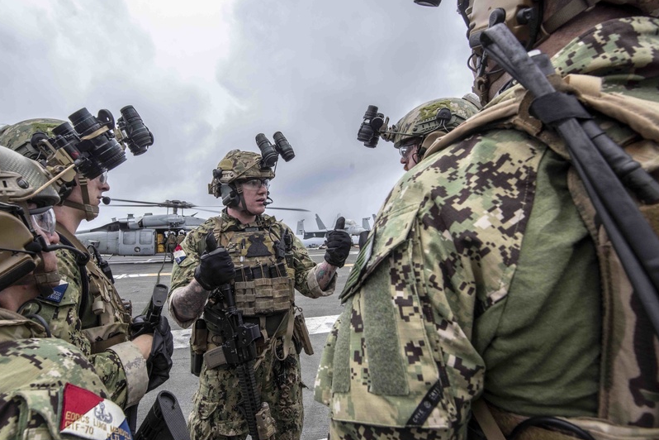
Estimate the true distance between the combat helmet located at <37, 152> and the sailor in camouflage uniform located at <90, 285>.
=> 39.6 cm
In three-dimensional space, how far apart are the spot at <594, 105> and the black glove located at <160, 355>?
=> 98.5 cm
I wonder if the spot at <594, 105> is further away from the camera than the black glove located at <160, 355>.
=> No
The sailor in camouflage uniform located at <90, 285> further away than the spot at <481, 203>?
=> Yes
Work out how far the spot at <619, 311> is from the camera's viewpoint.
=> 50.5 cm
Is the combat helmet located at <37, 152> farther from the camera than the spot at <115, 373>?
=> Yes
